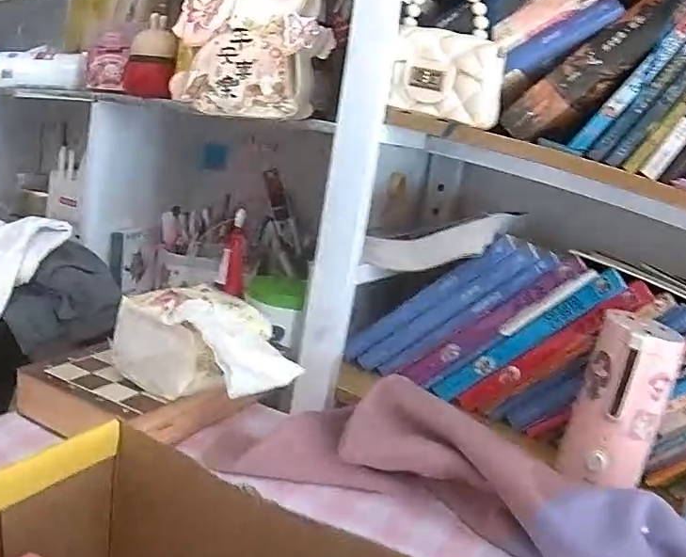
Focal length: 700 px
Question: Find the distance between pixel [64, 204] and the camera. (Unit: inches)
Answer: 38.8in.

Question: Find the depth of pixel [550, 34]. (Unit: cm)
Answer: 63.9cm.

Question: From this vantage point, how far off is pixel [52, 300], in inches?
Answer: 30.0in.

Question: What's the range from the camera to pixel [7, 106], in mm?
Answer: 1156mm.

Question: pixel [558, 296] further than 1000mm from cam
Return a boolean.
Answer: False

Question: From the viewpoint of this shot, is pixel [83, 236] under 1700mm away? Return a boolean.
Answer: True

